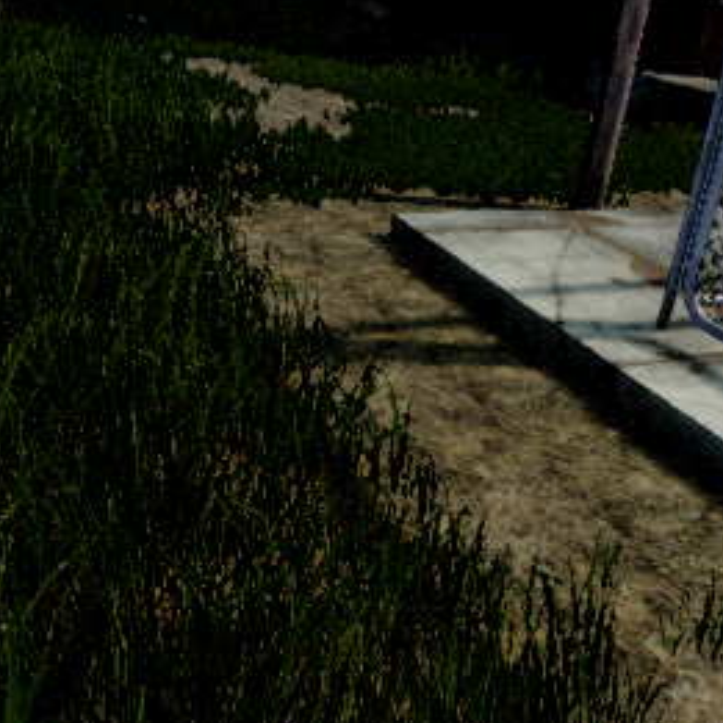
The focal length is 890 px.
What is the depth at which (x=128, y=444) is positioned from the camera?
3075 mm

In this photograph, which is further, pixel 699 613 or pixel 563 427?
pixel 563 427

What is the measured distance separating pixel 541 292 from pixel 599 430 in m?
1.26

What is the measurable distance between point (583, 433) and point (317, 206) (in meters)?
3.23

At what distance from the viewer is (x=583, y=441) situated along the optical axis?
4.06 meters

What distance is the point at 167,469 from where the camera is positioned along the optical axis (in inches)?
109

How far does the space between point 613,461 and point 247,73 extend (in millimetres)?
9670

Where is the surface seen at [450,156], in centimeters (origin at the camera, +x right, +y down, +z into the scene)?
(87, -202, 836)

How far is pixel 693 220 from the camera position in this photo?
4.58m

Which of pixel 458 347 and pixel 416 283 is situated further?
pixel 416 283

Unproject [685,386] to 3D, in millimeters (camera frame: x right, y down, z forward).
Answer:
(1561, 90, 4302)

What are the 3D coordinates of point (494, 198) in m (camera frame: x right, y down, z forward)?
(1.18, -1.48, 7.68)

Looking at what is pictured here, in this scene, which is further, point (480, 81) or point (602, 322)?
point (480, 81)

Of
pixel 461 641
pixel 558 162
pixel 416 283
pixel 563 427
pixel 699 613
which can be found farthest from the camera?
pixel 558 162

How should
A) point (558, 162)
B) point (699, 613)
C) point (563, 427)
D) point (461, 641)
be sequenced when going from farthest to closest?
point (558, 162) → point (563, 427) → point (699, 613) → point (461, 641)

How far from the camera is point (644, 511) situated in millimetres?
3640

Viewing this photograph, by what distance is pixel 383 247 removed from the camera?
20.0 feet

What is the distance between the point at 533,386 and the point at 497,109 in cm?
788

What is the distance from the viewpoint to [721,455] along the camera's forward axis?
3.90 meters

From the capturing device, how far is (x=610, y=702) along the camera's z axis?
2652 millimetres

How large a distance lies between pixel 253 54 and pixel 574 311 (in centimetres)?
939

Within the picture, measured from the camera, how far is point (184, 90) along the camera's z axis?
9579 millimetres

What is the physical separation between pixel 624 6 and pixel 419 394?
4319 mm
